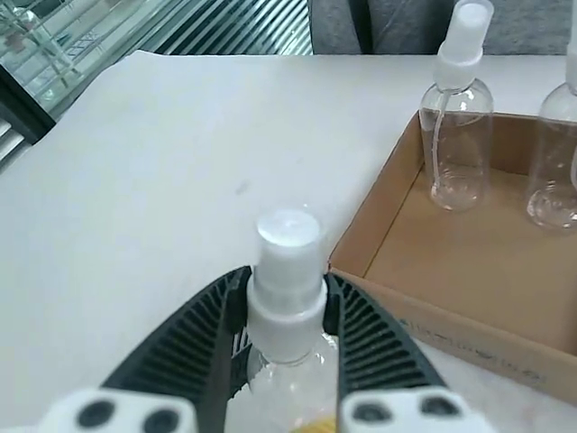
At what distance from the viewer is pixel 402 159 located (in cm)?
30.4

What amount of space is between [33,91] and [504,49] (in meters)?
0.645

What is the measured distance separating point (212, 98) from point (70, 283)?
260 mm

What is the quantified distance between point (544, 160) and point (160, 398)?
24.1 cm

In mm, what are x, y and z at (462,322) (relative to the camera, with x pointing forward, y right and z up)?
(196, 80, -51)

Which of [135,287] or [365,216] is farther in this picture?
[135,287]

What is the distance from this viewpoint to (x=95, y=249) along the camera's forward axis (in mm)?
397

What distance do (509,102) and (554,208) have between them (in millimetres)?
124

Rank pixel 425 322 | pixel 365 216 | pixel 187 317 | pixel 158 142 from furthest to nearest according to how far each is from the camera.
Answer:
pixel 158 142 > pixel 365 216 > pixel 425 322 > pixel 187 317

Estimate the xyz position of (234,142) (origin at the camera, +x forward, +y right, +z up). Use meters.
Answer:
(0.431, -0.065, 0.079)

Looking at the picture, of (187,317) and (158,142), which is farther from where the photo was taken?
(158,142)

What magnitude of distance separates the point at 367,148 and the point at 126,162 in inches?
11.13

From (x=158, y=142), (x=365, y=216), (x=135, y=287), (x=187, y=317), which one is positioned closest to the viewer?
(x=187, y=317)

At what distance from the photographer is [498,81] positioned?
364mm

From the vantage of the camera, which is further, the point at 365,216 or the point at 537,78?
the point at 537,78

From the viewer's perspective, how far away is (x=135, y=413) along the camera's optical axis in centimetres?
7.0

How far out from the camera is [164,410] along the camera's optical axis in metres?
0.072

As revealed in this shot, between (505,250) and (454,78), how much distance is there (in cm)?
12.0

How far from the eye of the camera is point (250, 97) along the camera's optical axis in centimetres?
47.2

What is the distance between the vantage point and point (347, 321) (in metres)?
0.106

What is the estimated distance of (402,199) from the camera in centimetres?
31.4

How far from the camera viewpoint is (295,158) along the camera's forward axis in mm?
386

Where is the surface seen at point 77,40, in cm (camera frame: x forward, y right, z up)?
(69.6, -37.3, 30.2)
